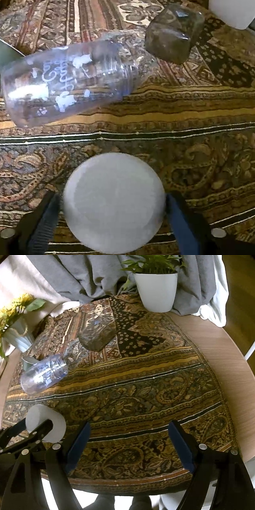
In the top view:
the pale grey cup at 114,202 grasp width (inches): 2.3
the patterned cloth at 212,124 observed depth (inches): 8.0
distance the patterned cloth at 212,124 to the pale grey cup at 114,202 (inches): 6.2
